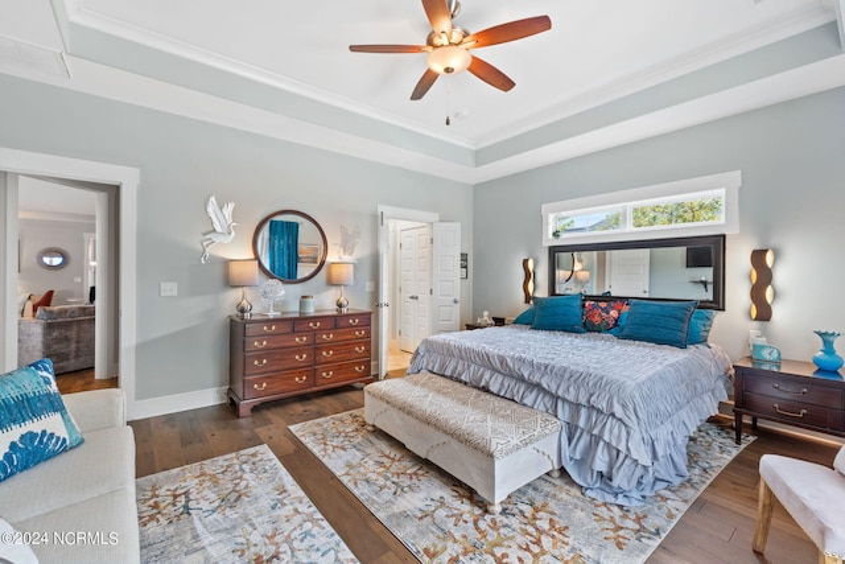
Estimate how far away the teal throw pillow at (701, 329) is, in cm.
332.4
